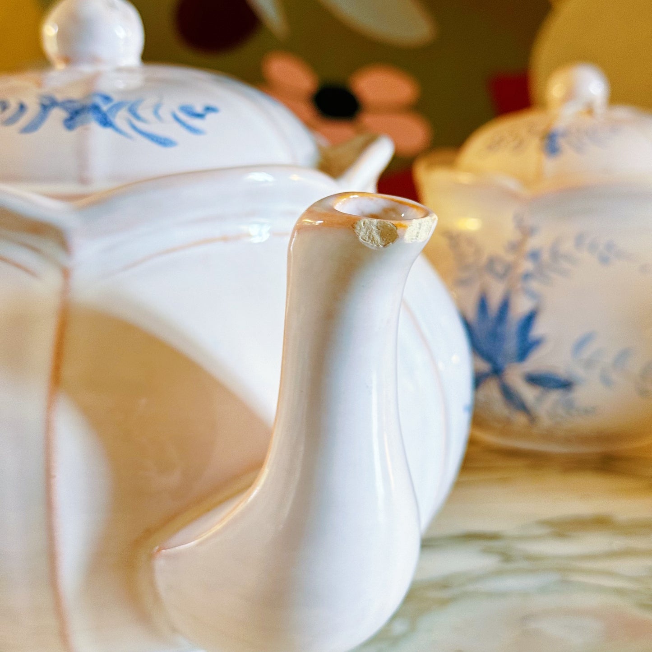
Prompt: Find the depth of the point at (60, 218). Measure in m.
Response: 0.219 m

Prompt: Find the depth of the chipped spout rim @ (373, 218). Measure in m.
Response: 0.200 m

Prompt: Find the depth of the spout opening @ (380, 208). Measure in m.
Response: 0.206 m

Prompt: Find the depth of the point at (54, 41). Measure in m.
Response: 0.265 m

